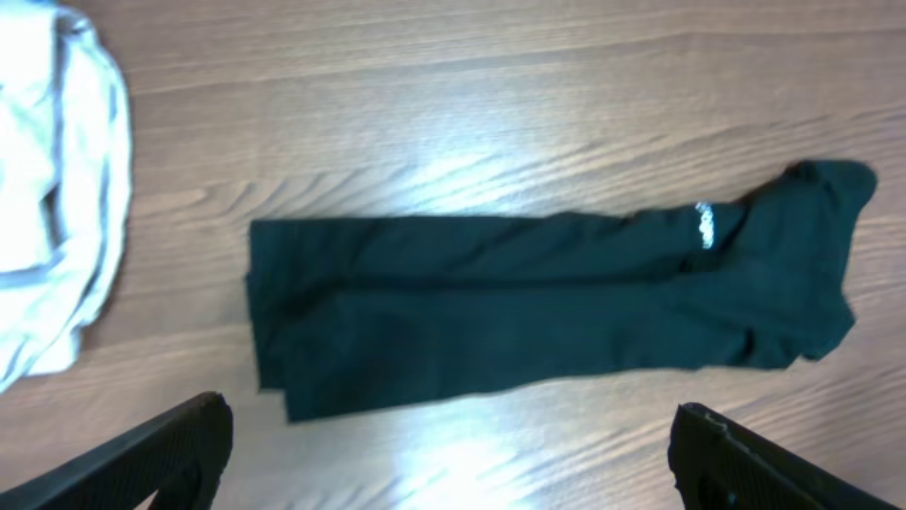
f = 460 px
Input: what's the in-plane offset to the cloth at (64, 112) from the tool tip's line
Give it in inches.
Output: I'd say 11.8 inches left and 0.7 inches up.
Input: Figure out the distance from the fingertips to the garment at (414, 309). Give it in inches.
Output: Something like 11.8 inches.
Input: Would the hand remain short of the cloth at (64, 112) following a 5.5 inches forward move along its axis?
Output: Yes
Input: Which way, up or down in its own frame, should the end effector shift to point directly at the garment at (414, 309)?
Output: Move down.
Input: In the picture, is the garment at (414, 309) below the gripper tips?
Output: No.
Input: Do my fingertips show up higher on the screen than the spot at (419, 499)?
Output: Yes.
